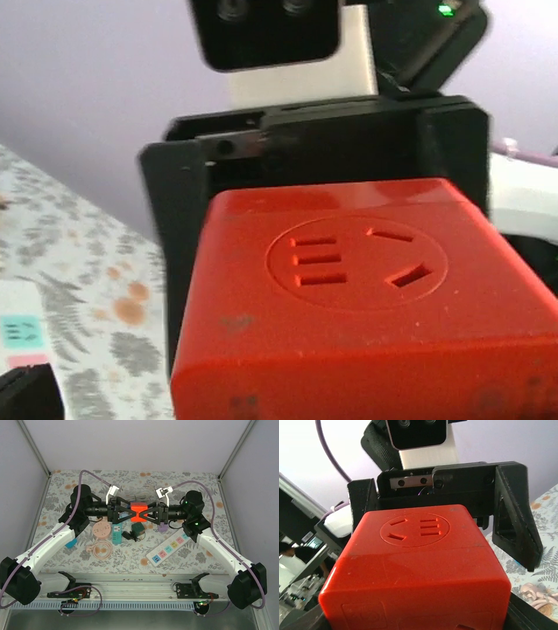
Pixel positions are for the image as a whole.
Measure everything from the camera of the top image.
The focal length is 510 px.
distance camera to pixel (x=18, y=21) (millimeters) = 653
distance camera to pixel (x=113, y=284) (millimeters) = 613
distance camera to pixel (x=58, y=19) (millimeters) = 651
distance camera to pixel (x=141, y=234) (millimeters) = 763
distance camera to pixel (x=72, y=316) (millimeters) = 536
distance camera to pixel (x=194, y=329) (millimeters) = 73
